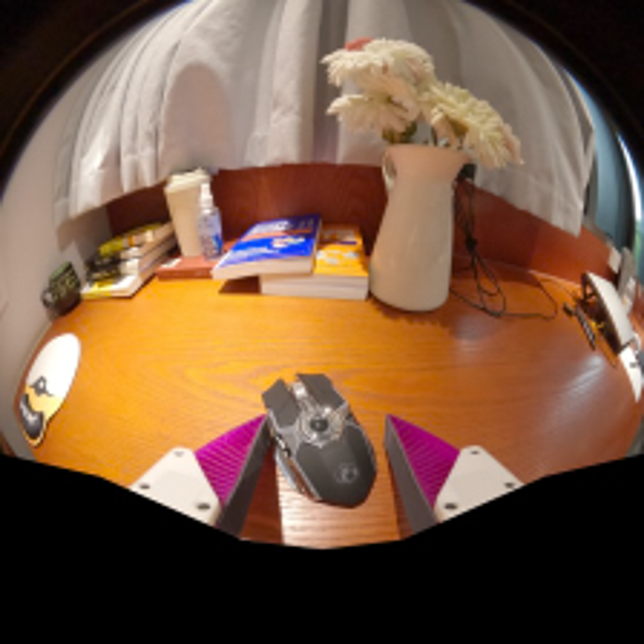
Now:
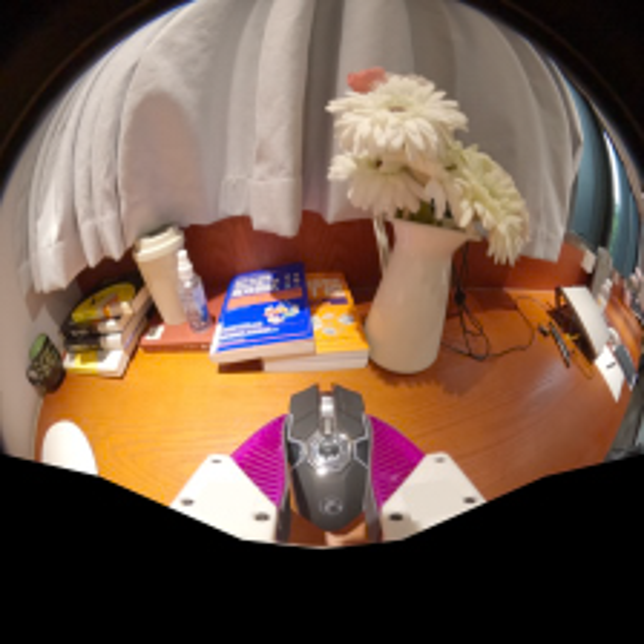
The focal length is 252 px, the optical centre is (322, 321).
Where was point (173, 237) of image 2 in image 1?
[201, 175]
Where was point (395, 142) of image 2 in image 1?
[360, 65]
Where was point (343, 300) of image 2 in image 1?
[353, 243]
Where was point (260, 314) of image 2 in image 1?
[267, 242]
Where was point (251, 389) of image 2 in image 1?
[245, 307]
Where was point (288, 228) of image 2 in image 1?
[295, 156]
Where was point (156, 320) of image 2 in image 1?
[176, 254]
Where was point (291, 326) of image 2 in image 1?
[293, 249]
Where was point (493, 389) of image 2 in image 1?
[508, 345]
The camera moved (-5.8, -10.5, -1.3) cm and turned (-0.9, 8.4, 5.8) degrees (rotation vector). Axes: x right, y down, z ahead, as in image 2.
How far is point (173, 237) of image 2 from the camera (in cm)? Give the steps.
Same point in image 1: (201, 175)
Lens distortion: too large to triangulate
Depth by eye ≈ 31.4 cm
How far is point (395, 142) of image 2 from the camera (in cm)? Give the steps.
Same point in image 1: (360, 65)
Lens distortion: too large to triangulate
Depth by eye ≈ 13.5 cm
